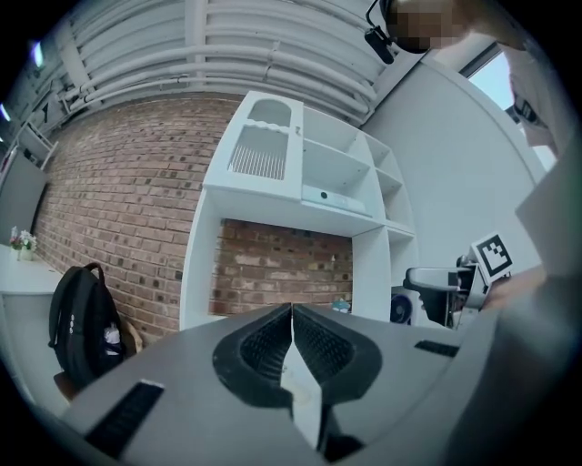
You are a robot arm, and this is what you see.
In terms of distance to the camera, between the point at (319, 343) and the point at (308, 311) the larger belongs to the point at (308, 311).
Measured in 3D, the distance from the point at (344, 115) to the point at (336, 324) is 182.4 centimeters.
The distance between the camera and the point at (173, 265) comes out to 54.3 centimeters.
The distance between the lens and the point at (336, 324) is 7.1 centimeters.
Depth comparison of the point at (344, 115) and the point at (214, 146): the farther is the point at (344, 115).
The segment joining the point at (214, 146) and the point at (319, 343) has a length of 109.2 centimeters.
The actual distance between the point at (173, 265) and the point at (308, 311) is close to 74.8 centimeters.
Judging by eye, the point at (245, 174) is 40.2 centimeters from the camera.
